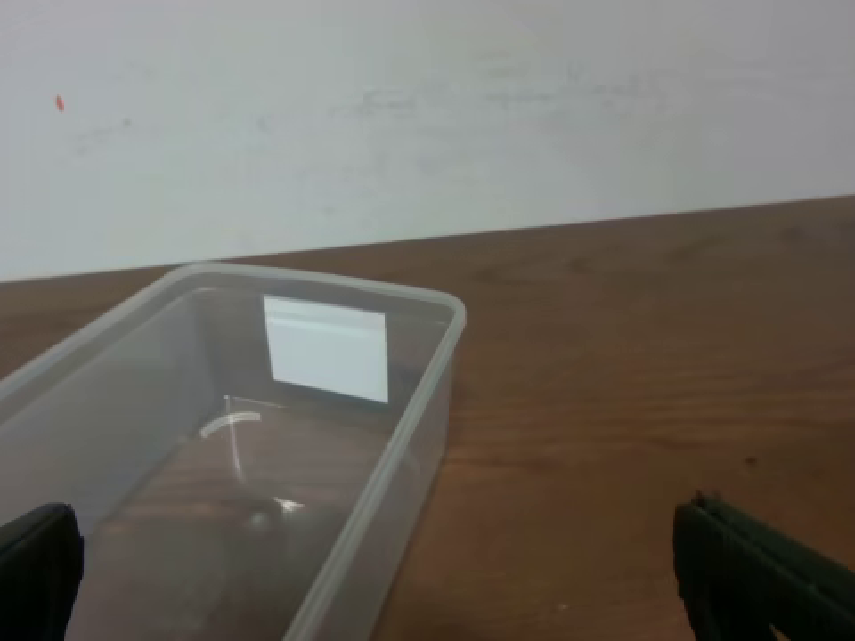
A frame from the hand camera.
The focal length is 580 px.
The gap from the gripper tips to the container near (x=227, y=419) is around 31 centimetres.
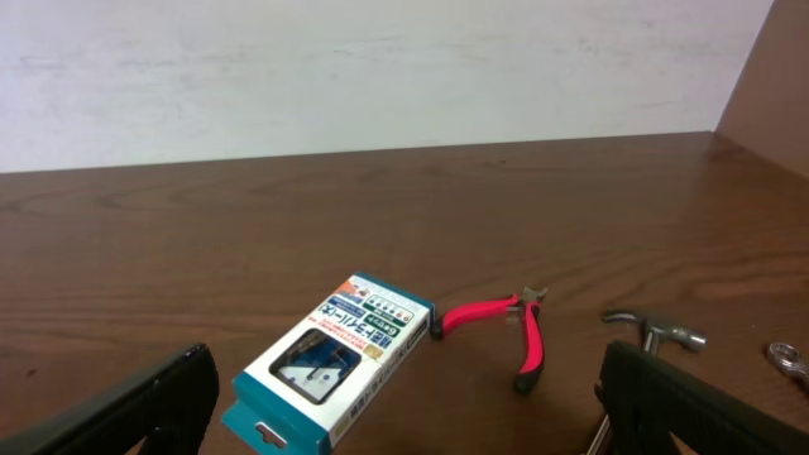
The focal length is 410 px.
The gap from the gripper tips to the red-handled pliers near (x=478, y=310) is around 24 centimetres.
